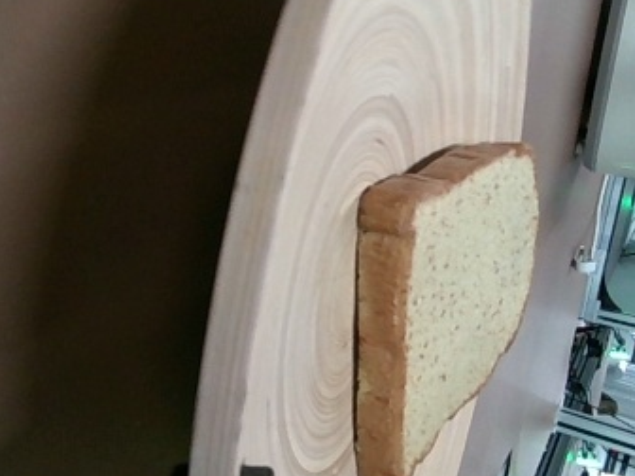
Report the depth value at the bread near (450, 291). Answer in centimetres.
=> 26.3
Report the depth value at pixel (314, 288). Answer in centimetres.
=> 20.7
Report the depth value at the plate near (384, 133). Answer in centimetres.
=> 23.2
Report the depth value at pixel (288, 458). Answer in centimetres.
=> 20.7
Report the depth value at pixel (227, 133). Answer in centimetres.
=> 18.9
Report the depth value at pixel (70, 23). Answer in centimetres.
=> 13.3
